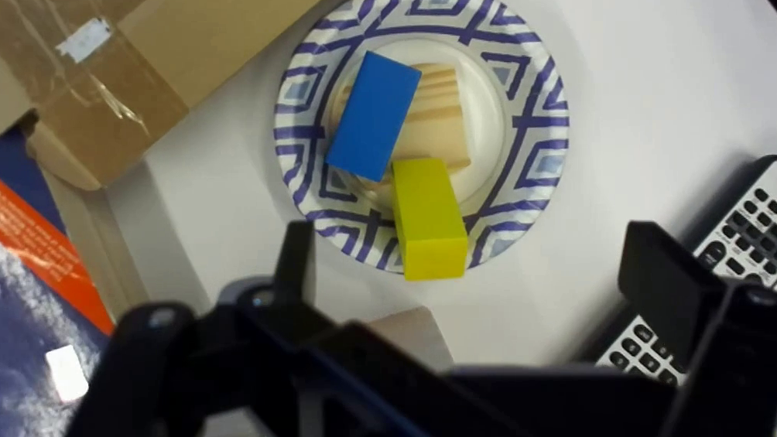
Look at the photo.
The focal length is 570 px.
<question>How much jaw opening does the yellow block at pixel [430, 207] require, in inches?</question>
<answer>1.2 in</answer>
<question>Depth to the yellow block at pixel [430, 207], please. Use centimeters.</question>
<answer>27.6 cm</answer>
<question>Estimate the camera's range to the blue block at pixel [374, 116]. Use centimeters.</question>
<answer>28.0 cm</answer>
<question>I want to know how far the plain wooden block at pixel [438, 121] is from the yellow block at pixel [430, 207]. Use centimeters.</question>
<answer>5.8 cm</answer>
